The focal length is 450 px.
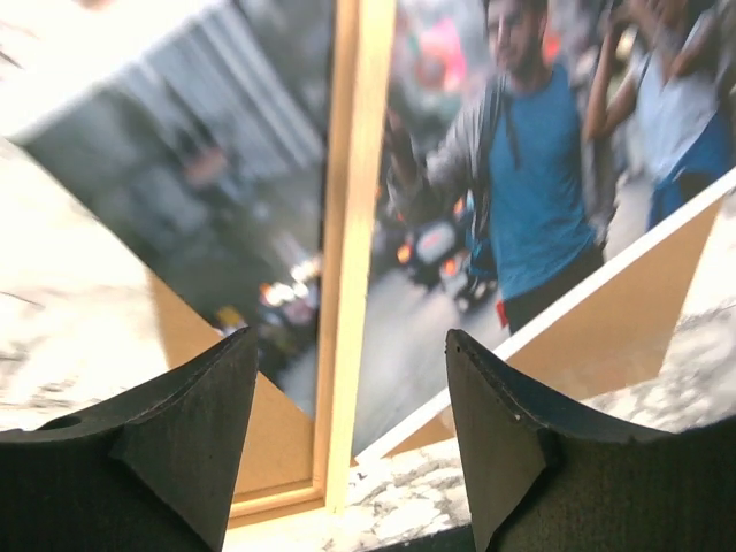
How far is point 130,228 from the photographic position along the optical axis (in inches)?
8.17

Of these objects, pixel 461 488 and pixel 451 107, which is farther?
pixel 461 488

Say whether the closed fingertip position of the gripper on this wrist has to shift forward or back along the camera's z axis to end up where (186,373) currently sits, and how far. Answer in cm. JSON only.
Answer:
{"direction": "back", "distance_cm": 4.6}

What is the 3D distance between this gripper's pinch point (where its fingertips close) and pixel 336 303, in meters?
0.112

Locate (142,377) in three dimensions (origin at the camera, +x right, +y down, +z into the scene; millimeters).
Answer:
(-126, 53, 245)

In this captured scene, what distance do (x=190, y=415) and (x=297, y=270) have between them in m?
0.156

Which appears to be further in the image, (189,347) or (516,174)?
(516,174)

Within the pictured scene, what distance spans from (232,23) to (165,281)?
12.2 cm

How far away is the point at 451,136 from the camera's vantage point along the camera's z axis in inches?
9.56

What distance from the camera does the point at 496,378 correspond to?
0.100 m

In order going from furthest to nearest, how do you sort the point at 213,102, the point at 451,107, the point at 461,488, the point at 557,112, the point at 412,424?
the point at 461,488
the point at 412,424
the point at 557,112
the point at 451,107
the point at 213,102

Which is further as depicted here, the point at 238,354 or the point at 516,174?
the point at 516,174

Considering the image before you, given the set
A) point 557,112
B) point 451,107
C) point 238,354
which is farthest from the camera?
point 557,112

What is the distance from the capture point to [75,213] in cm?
20.0

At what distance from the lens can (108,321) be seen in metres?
0.225

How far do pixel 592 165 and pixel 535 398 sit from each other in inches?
9.66

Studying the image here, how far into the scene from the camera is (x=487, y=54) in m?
0.230

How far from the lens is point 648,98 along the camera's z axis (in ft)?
0.911

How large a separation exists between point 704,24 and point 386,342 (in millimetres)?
273

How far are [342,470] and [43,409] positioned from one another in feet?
0.598

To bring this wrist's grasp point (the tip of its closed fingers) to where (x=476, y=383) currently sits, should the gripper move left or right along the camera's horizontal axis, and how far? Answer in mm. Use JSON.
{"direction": "right", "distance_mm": 31}

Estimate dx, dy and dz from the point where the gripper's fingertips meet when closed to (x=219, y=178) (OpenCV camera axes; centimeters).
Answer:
(-6.5, -6.7, 6.2)

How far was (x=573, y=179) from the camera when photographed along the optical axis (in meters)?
0.285

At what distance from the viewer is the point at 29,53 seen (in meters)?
0.171

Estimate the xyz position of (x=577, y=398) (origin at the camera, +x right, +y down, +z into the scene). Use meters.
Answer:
(0.180, 0.102, 0.393)

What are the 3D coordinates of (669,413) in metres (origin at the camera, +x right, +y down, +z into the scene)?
(0.314, 0.139, 0.471)

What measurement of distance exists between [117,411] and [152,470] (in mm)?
13
